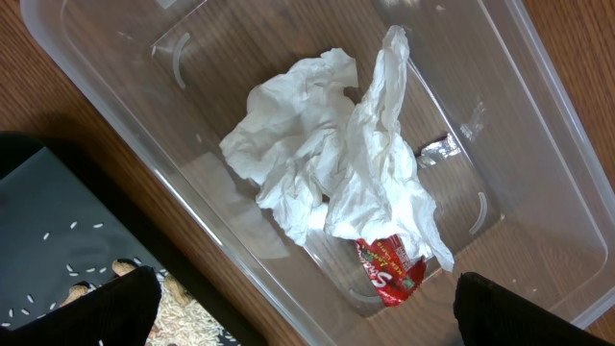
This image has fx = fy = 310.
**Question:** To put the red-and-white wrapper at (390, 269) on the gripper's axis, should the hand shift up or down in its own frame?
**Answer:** Down

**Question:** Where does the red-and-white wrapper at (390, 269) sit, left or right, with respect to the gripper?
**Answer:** Right

